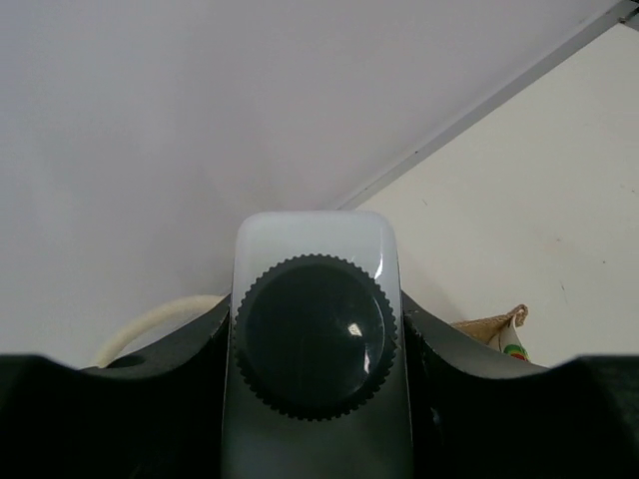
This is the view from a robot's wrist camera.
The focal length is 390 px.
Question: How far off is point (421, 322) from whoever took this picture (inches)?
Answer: 3.9

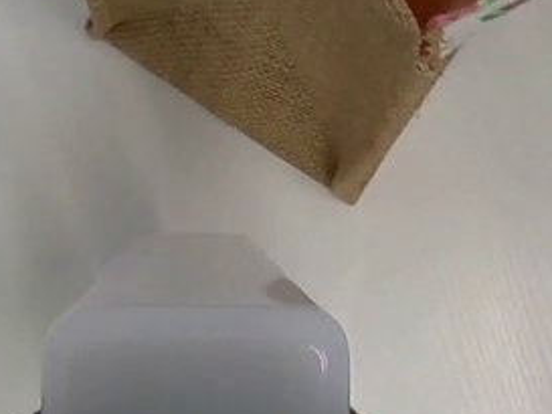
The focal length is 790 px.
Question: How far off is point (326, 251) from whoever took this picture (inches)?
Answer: 13.3

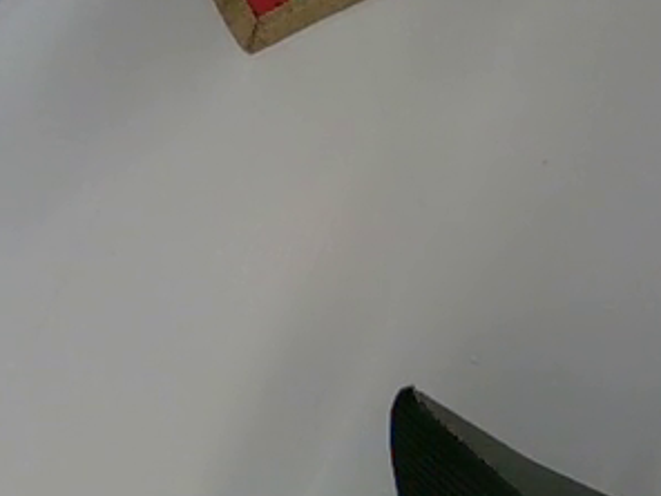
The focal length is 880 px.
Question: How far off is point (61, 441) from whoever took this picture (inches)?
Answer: 14.2

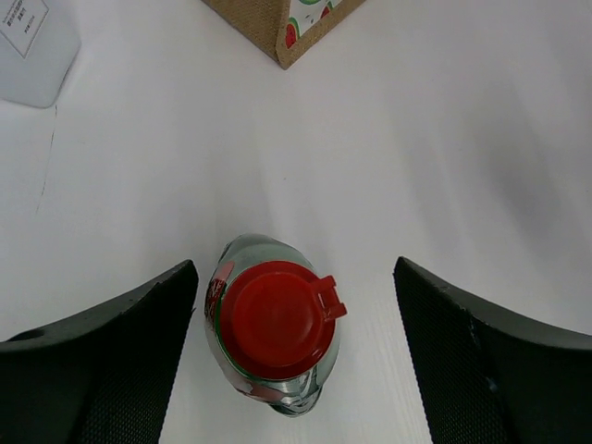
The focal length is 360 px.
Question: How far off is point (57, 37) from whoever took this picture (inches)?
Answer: 11.2

